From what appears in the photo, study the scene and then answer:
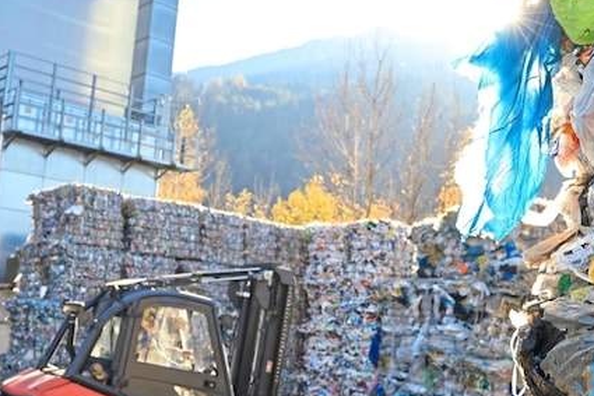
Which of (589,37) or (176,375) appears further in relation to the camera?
(176,375)

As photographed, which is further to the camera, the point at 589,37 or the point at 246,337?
the point at 246,337

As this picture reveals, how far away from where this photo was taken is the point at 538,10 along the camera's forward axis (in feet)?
10.1

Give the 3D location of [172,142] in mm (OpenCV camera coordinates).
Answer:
(-2810, -1256, 17167)

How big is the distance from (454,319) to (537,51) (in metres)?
6.36

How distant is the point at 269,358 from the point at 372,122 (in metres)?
17.2

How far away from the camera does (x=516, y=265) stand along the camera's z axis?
8.60 m

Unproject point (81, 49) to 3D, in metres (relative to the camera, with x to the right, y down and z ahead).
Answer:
(-5.17, -3.56, 18.55)

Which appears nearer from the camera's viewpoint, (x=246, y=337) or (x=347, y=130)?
(x=246, y=337)

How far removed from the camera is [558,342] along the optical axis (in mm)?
2508

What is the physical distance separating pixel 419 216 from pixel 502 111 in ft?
71.8

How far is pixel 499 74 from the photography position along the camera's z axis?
10.7 ft

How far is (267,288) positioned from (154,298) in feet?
4.02

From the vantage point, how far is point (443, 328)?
29.6 ft

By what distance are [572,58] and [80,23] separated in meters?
17.3

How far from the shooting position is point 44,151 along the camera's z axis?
15.3 meters

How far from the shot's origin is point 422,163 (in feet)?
76.5

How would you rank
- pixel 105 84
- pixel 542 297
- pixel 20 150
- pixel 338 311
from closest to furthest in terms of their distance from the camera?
1. pixel 542 297
2. pixel 338 311
3. pixel 20 150
4. pixel 105 84

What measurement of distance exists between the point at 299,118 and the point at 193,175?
158 ft

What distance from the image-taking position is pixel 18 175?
49.2 feet

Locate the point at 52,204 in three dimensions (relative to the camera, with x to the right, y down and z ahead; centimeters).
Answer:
(-367, 12, 1145)

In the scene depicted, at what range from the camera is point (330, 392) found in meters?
10.7

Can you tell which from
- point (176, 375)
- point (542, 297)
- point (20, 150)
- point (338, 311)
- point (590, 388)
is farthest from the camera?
point (20, 150)
